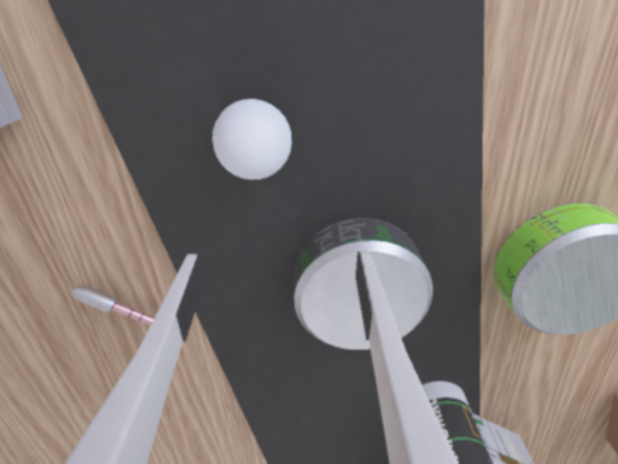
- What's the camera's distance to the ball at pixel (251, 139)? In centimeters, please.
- 18.3 centimeters
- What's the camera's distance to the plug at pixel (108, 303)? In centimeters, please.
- 27.0 centimeters
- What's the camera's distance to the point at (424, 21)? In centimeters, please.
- 19.6 centimeters
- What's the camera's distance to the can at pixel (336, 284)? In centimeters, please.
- 23.2 centimeters
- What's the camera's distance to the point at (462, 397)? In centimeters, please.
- 32.5 centimeters
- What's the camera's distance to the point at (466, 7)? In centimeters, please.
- 19.3 centimeters
